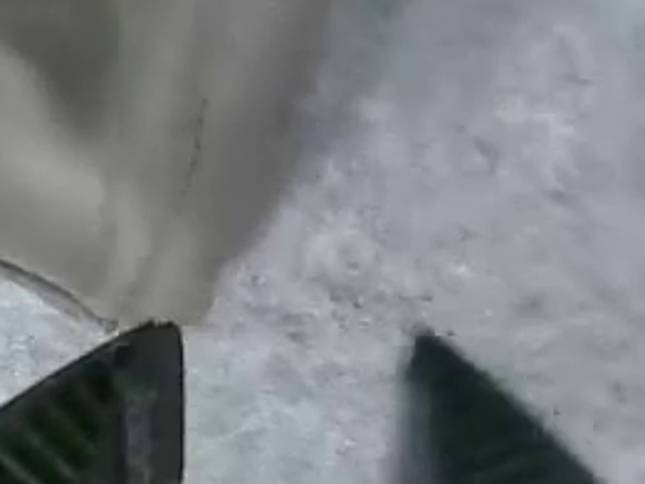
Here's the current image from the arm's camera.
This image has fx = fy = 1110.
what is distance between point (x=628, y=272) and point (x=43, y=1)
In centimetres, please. 9.2
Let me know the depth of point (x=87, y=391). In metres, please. 0.118
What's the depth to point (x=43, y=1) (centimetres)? 13.7
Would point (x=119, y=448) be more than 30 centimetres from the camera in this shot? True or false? False
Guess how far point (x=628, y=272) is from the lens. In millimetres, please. 167
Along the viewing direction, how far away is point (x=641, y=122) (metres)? 0.151
